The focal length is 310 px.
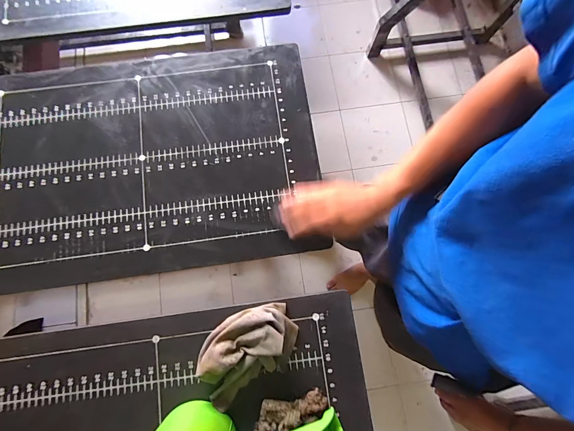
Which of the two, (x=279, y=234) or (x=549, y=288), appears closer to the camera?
(x=549, y=288)

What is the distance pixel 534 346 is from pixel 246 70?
1.887 feet

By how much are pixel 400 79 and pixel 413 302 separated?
1.473m

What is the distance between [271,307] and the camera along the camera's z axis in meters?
0.483

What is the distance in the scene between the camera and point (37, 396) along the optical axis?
45.5 cm

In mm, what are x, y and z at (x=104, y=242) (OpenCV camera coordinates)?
(-306, 45, 503)

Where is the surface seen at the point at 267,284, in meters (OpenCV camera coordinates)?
(-0.092, 0.304, 1.385)

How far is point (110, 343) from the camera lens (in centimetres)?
47.3

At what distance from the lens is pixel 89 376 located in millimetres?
464

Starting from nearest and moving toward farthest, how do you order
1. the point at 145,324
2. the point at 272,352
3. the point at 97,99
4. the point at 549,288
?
the point at 549,288 → the point at 272,352 → the point at 145,324 → the point at 97,99

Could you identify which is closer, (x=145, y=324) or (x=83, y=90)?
(x=145, y=324)

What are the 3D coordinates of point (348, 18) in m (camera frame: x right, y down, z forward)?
(0.330, -1.071, 1.637)

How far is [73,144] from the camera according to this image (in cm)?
52.9

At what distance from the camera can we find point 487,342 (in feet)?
1.139

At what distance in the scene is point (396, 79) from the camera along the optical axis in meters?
1.614

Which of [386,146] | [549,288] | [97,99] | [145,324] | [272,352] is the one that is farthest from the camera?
[386,146]

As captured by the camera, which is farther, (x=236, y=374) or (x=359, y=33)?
(x=359, y=33)

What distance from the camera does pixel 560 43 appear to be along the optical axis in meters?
0.281

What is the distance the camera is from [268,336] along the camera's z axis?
0.434 meters

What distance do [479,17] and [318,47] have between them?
96.0 cm

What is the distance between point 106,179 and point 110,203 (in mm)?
45

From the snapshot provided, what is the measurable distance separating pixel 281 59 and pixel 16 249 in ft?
1.879

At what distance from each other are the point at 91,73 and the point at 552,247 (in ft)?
2.366
